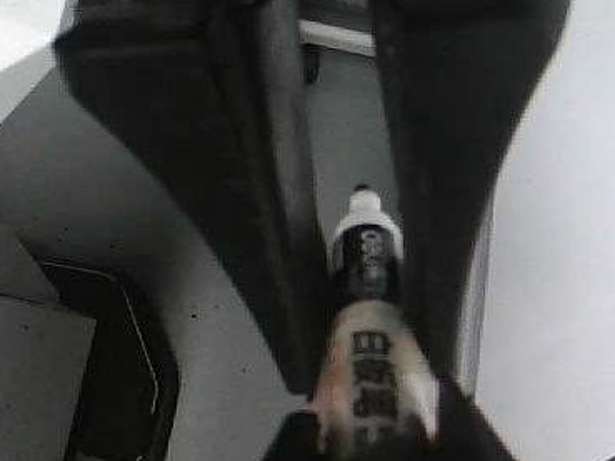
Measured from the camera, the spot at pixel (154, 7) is 10.9 centimetres away.
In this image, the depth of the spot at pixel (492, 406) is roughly 43.5 centimetres.
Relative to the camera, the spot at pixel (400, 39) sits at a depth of 10.1 centimetres.
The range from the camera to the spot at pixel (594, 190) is 42.4 centimetres.
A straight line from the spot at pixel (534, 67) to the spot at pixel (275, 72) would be 4.0 centimetres long.
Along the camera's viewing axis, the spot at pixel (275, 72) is 12.5 centimetres out.
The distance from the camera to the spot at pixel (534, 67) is 10.4 centimetres.
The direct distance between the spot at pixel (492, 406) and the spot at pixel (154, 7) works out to 36.9 centimetres.
